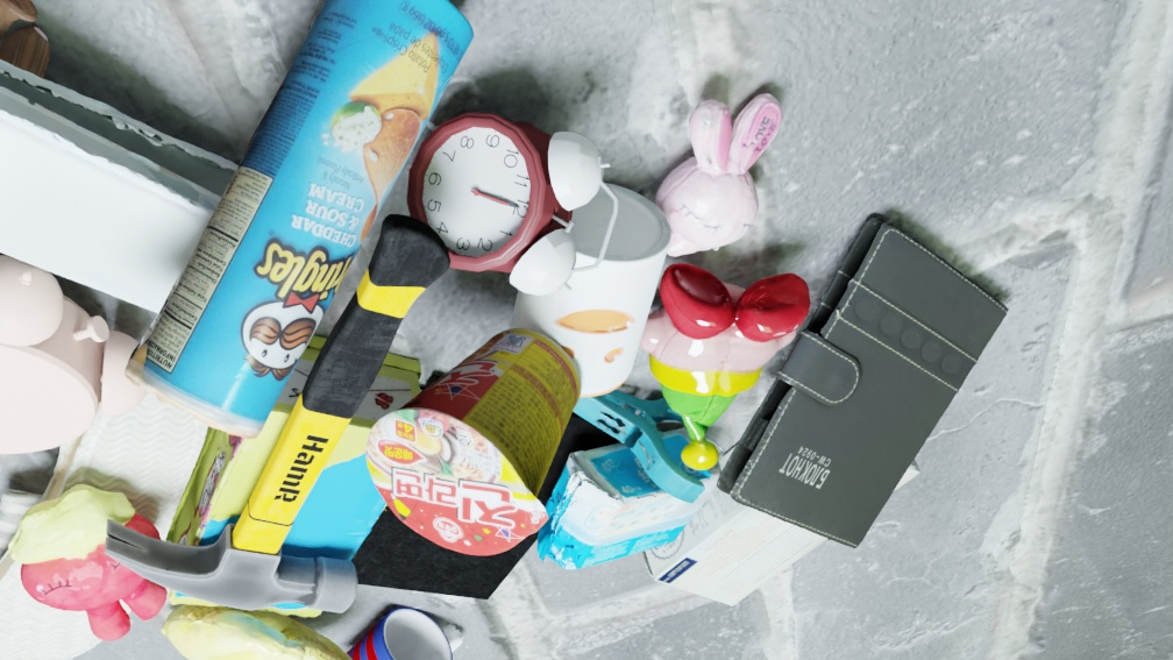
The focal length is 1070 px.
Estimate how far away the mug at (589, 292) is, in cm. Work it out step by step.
Opposite edges: (515, 328), (647, 198)
Real span ~ 11.2 cm
Span in the image = sqrt((647 - 515)**2 + (328 - 198)**2) = 185 px
Distance from the camera = focal length * real span / span in the image = 1070 * 11.2 / 185 = 64.8 cm
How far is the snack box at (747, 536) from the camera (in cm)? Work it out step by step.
Opposite edges: (645, 559), (825, 538)
Real span ~ 14.8 cm
Span in the image = sqrt((825 - 645)**2 + (559 - 538)**2) = 181 px
Distance from the camera = focal length * real span / span in the image = 1070 * 14.8 / 181 = 87.5 cm
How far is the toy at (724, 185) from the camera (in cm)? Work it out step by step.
Opposite edges: (716, 100), (676, 257)
Real span ~ 9.6 cm
Span in the image = sqrt((716 - 676)**2 + (257 - 100)**2) = 162 px
Distance from the camera = focal length * real span / span in the image = 1070 * 9.6 / 162 = 63.4 cm
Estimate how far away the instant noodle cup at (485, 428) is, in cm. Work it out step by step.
Opposite edges: (388, 510), (578, 372)
Real span ~ 13.5 cm
Span in the image = sqrt((578 - 388)**2 + (510 - 372)**2) = 235 px
Distance from the camera = focal length * real span / span in the image = 1070 * 13.5 / 235 = 61.5 cm
